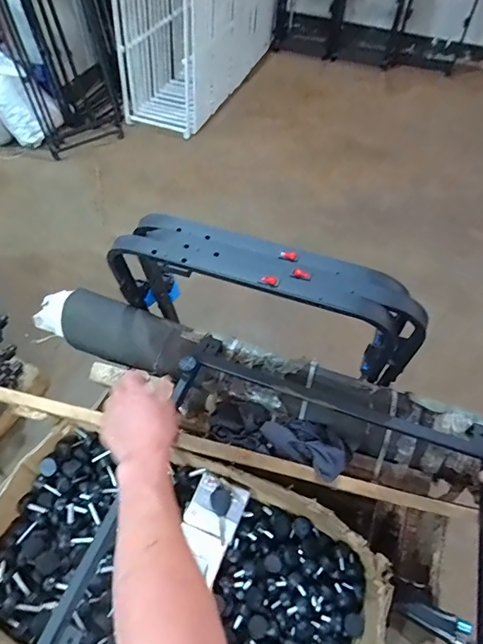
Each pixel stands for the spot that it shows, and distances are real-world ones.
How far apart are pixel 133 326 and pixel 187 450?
0.829 feet

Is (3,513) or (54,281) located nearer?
(3,513)

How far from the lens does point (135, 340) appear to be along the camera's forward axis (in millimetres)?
778

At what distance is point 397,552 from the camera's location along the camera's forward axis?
0.75 meters

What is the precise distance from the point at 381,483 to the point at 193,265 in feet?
1.48

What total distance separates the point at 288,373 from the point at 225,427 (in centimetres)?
13.9

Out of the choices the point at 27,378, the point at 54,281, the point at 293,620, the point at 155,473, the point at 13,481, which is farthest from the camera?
the point at 54,281

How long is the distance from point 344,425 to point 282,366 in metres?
0.14

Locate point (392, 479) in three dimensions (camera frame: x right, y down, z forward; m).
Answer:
(0.238, 0.250, 0.665)

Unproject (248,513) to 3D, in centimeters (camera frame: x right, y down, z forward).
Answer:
(1.2, 31.7, 69.5)

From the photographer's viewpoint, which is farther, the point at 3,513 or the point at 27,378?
the point at 27,378

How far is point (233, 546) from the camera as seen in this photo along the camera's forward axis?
665 mm

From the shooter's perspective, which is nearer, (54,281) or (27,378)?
(27,378)

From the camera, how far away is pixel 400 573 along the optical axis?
0.72 metres

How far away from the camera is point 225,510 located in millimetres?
659

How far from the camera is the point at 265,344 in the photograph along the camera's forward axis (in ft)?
6.68

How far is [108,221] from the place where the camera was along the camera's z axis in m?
2.10

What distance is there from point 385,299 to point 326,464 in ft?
0.85

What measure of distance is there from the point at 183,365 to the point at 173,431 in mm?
139

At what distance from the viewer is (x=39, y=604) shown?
61.7cm

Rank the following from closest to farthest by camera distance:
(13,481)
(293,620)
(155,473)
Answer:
(155,473), (293,620), (13,481)

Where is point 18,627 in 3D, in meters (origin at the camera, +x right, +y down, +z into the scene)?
(-0.315, 0.432, 0.595)

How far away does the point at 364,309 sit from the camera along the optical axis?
581 mm
